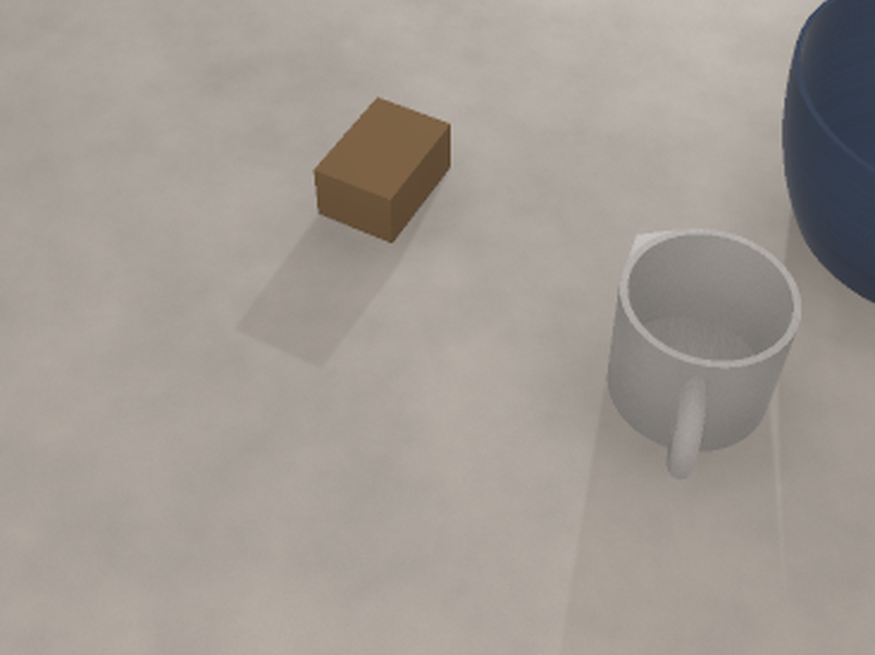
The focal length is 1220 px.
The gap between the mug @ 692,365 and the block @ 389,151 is 11.7 centimeters.
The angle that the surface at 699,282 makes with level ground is 89 degrees.
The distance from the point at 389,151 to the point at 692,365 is 19.1 centimeters.
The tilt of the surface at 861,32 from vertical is 7 degrees.
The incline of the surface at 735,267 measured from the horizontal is 90 degrees.
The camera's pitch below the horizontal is 52 degrees.
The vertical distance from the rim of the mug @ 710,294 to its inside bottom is 5.3 centimeters.
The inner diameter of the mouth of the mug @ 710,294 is 6.5 centimeters.
